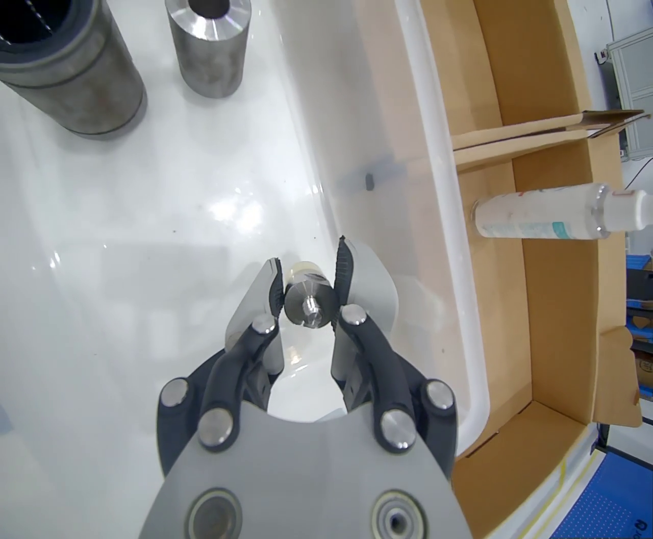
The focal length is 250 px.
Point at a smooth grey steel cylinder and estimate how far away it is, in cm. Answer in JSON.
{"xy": [208, 47], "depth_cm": 11.0}
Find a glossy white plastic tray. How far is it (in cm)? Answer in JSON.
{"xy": [438, 203], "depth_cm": 9.9}
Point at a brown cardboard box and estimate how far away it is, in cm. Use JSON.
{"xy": [557, 305], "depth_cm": 25.0}
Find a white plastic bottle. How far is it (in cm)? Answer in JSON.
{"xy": [541, 217], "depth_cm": 17.6}
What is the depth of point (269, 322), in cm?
8.8
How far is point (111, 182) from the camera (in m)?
0.139
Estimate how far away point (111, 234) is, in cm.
14.1
